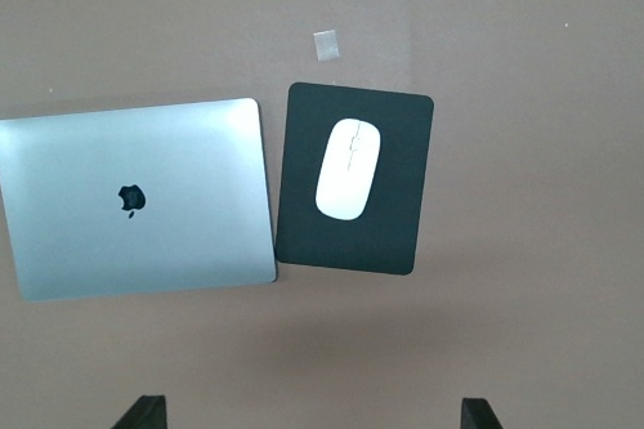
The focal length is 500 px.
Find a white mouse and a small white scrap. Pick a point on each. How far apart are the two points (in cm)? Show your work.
White mouse: pixel (352, 151), depth ~ 56.0 cm
Small white scrap: pixel (326, 47), depth ~ 55.1 cm
Offset in the image plane ~ 11.8 cm
Depth offset = 56.0 - 55.1 = 0.9 cm
Distance = sqrt(offset in the image plane**2 + depth offset**2) = sqrt(11.8**2 + 0.9**2) = 11.8 cm
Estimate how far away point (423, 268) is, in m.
0.587
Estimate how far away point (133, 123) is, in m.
0.552
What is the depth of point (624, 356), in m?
0.602
